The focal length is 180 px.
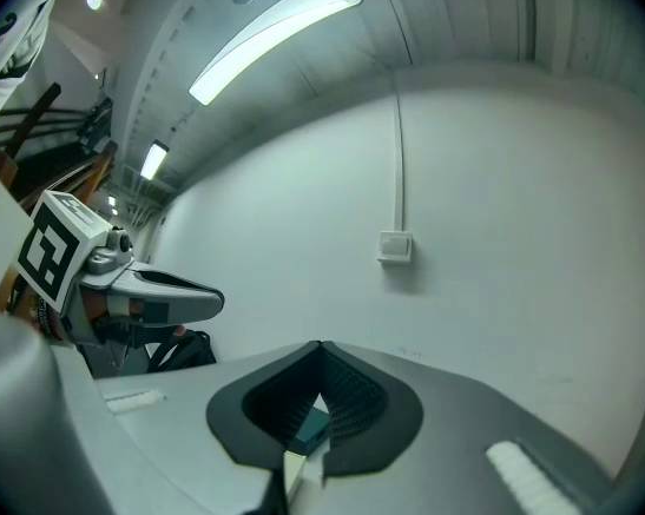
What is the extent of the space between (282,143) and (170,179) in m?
2.783

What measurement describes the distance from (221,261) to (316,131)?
0.897 metres

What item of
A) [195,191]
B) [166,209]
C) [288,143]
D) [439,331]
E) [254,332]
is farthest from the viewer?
[166,209]

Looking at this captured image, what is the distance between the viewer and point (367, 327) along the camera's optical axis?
46.1 centimetres

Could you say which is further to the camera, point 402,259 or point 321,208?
point 321,208

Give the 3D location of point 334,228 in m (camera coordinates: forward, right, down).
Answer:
(0.609, 0.040, -0.102)

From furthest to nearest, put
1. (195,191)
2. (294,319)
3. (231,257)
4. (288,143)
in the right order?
1. (195,191)
2. (288,143)
3. (231,257)
4. (294,319)

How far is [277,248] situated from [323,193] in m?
0.288

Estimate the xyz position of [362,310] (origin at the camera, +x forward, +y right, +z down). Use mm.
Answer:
(480, 112, 148)

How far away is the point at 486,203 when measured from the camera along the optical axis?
0.379 meters

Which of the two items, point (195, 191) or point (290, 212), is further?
point (195, 191)

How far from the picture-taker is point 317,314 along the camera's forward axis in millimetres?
547

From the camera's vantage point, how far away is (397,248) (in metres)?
0.439

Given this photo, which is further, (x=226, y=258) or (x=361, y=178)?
(x=226, y=258)

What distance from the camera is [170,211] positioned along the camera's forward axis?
2.273 m

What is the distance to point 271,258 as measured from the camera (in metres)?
0.722

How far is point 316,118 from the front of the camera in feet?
2.995

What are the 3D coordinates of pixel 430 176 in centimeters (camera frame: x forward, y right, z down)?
(48.3, 34.3, -25.7)

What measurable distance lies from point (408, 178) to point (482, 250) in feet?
1.033

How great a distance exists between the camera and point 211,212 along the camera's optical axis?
4.020 ft

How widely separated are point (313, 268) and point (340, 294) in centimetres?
13.7

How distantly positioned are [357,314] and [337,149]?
27.20 inches

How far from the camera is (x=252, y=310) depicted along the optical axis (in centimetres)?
69.3
